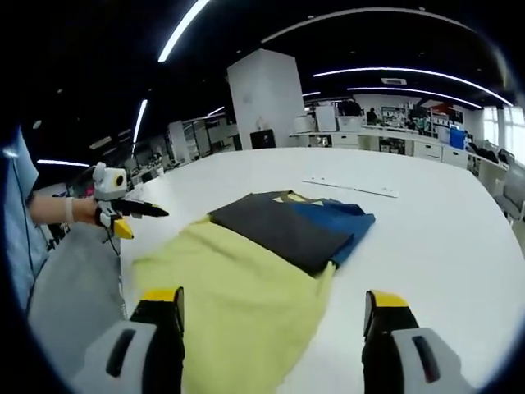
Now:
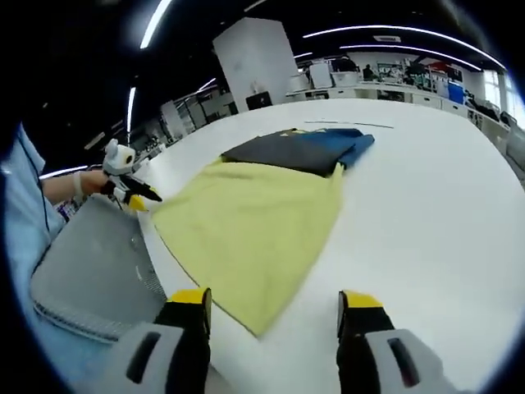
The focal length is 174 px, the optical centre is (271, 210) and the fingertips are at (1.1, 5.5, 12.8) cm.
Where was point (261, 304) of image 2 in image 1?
out of view
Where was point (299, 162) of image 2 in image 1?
[290, 251]
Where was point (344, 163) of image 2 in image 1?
[337, 262]
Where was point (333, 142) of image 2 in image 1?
[329, 225]
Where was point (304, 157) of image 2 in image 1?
[296, 245]
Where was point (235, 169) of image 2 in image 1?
[221, 238]
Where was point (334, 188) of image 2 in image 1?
[322, 294]
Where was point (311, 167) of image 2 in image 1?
[301, 261]
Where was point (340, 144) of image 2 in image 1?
[337, 230]
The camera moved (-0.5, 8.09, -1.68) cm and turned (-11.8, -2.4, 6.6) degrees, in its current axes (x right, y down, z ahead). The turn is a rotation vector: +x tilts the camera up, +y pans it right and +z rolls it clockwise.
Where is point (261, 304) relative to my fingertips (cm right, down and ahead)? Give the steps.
In image 1: out of view, so can't triangulate
Depth by eye ≈ 12.7 cm
Right of the camera ≈ -0.8 cm
Down from the camera ≈ 7.7 cm
From the fingertips = (right, down, depth) - fingertips = (-0.8, 7.7, 12.7) - (1.1, 5.5, 12.8) = (-1.9, 2.2, -0.1) cm
Between the fingers? no
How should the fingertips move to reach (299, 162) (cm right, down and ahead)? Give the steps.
In image 1: (290, 251)
Lens distortion: small
Without the rotation = (290, 251) rotated by (11.8, 2.4, -6.6) degrees = (299, 212)
Disparity in y = 212 - 162 = 50 px
Pixels from centre = 212 - 210 = 2 px
Depth = (focal length × move down - pixels from centre × move ahead) / disparity = (174 × 8.09 - 2 × (-1.68)) / 50 = (1407.66 - (-3.36)) / 50 = 1411.02 / 50 = 28.2 cm
Right of the camera ≈ 4.7 cm
Down from the camera ≈ -8.0 cm
From the fingertips = (right, down, depth) - fingertips = (4.7, -8.0, 28.2) - (1.1, 5.5, 12.8) = (3.6, -13.5, 15.4) cm
Between the fingers? no
